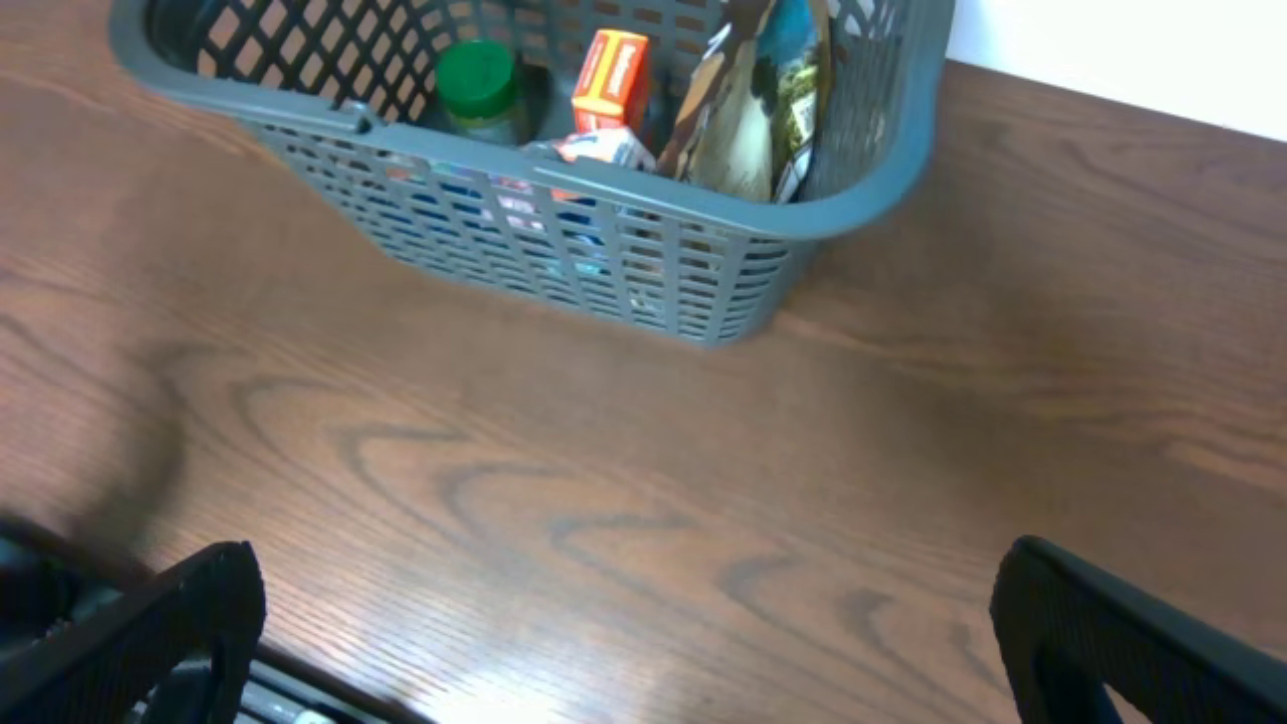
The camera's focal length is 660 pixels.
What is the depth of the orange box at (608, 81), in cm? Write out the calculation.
Actual span ≈ 5.0 cm
Endpoints: (579, 80), (647, 84)
Span in pixels = √((647 - 579)² + (84 - 80)²) = 68 px
Distance from the camera = focal length × actual span / span in pixels = 660 × 5.0 / 68 = 48.5 cm
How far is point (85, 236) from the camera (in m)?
0.626
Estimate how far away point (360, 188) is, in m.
0.419
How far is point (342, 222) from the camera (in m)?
0.621
